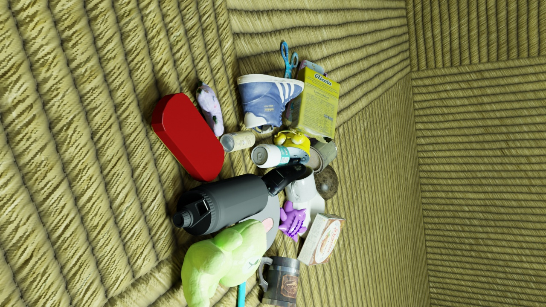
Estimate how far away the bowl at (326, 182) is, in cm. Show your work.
Endpoints: (314, 173), (329, 198)
Physical size ~ 8.6 cm
Size in pixels = sqrt((329 - 314)**2 + (198 - 173)**2) = 29 px
Focal length ~ 390 px
Depth = focal length * physical size / size in pixels = 390 * 8.6 / 29 = 115.7 cm
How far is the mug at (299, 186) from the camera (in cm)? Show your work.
Endpoints: (287, 199), (313, 174)
Physical size ~ 9.4 cm
Size in pixels = sqrt((313 - 287)**2 + (199 - 174)**2) = 36 px
Depth = focal length * physical size / size in pixels = 390 * 9.4 / 36 = 101.8 cm
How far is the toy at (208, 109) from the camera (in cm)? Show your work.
Endpoints: (199, 81), (222, 134)
Physical size ~ 10.7 cm
Size in pixels = sqrt((222 - 199)**2 + (134 - 81)**2) = 58 px
Depth = focal length * physical size / size in pixels = 390 * 10.7 / 58 = 71.9 cm
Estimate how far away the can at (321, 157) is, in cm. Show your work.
Endpoints: (314, 138), (315, 173)
Physical size ~ 9.8 cm
Size in pixels = sqrt((315 - 314)**2 + (173 - 138)**2) = 35 px
Depth = focal length * physical size / size in pixels = 390 * 9.8 / 35 = 109.2 cm
